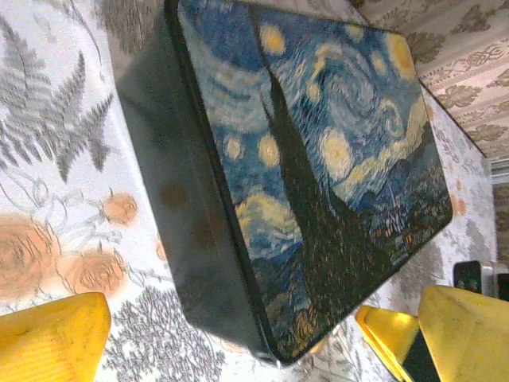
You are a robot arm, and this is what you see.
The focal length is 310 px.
From what the wrist cam shows, up or down to be dead-on the starry night lid at (313, 103)? Answer in a sentence.
=> In the camera picture, the jaws need to travel toward the starry night lid at (313, 103) by going up.
Tool tip moves 150 mm along its heading. Still short of the starry night lid at (313, 103) afterwards? (yes/no)
=> no
Determine whether the starry night lid at (313, 103) is positioned to the right of the gripper in the frame. (yes/no)
=> yes
